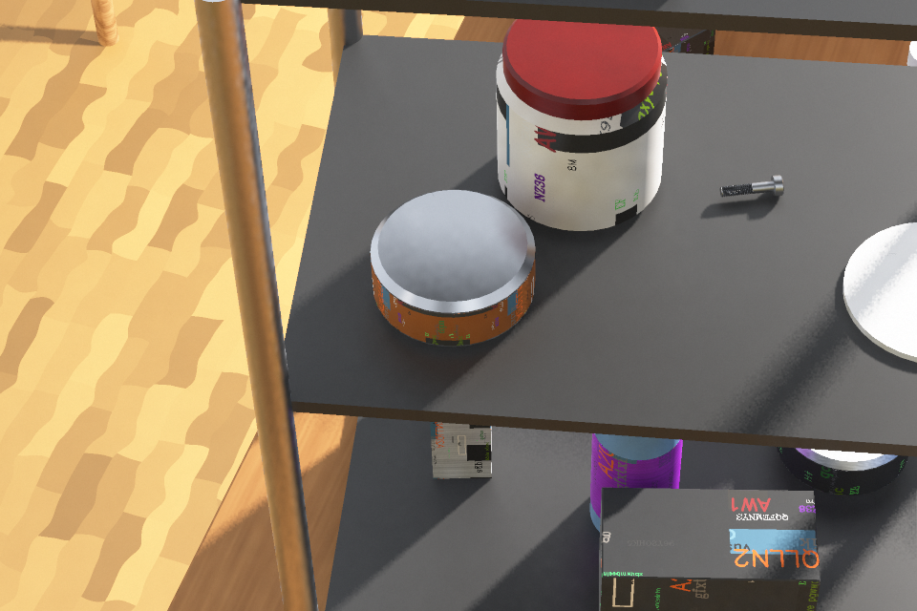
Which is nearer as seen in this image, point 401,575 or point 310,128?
point 401,575

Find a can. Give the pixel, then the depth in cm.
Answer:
(453, 267), 119.2 cm

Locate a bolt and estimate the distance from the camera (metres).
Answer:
(756, 188), 1.260 metres

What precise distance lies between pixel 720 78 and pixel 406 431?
0.339 m

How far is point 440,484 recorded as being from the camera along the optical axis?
149.2 cm

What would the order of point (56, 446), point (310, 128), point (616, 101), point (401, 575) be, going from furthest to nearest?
point (310, 128) > point (56, 446) > point (401, 575) > point (616, 101)

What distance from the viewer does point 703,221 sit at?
1.256 m

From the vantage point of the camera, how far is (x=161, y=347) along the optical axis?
9.186 feet

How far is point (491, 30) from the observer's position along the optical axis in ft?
5.829

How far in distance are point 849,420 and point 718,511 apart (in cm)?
22.4

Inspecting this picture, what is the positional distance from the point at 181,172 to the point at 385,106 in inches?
66.82

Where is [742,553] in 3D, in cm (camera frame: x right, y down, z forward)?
(16.5, 14.4, 135.9)

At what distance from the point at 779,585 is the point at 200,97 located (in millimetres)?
1851

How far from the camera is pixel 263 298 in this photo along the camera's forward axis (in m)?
1.110

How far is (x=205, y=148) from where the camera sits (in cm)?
301.2

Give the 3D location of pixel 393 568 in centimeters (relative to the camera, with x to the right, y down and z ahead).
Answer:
(-4.1, 16.3, 145.1)

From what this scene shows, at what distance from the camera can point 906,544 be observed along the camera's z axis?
145.4 centimetres

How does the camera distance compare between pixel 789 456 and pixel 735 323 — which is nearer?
pixel 735 323

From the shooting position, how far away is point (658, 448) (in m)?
1.383
